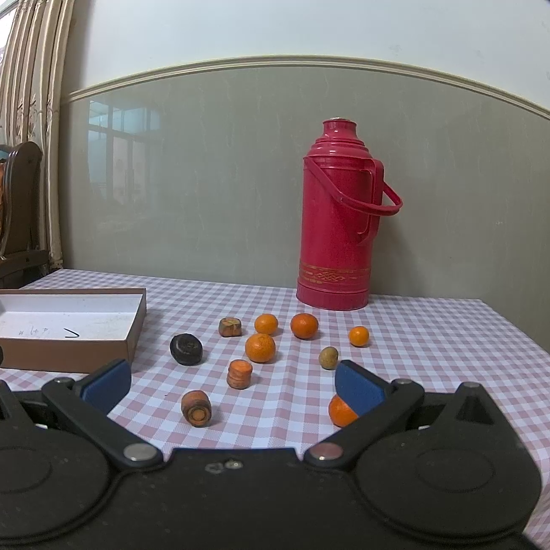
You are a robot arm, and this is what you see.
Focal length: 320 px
To slide the dark round fruit at 186,348 toward the centre of the photo, which side of it should I push, left or right? Left.
Dragging the brown box at 36,325 to the right in the image: away from the centre or toward the centre? Toward the centre.
